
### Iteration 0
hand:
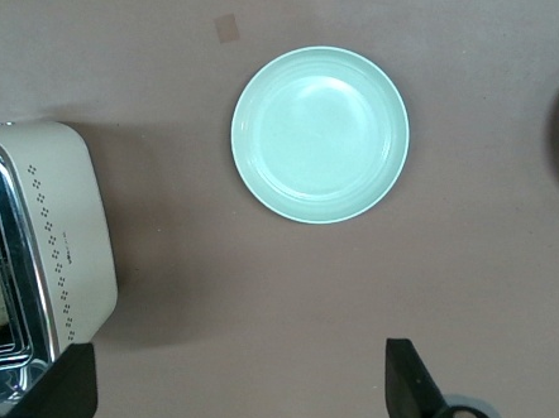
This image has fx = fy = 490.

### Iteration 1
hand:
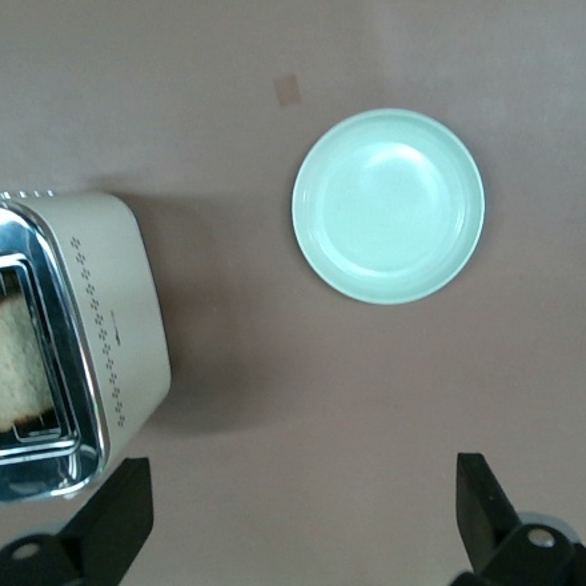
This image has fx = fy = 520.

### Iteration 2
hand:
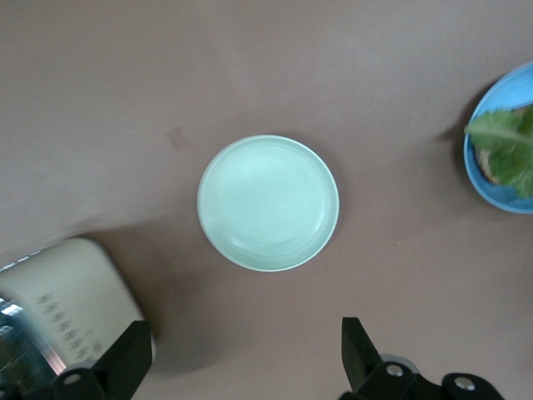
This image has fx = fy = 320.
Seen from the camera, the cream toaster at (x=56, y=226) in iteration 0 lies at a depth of 45.3 cm.
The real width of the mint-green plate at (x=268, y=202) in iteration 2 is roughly 20.2 cm.
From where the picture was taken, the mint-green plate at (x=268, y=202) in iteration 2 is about 47.3 cm away.
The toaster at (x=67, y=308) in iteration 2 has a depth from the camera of 38.9 cm.
